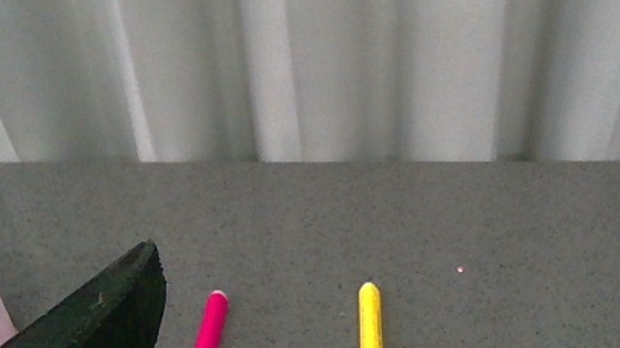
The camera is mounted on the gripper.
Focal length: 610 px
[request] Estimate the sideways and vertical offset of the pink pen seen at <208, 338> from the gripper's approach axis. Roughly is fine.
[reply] You'd move 11 centimetres to the left and 27 centimetres down.
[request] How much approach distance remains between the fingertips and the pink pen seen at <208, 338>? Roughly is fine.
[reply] 22 centimetres or so.
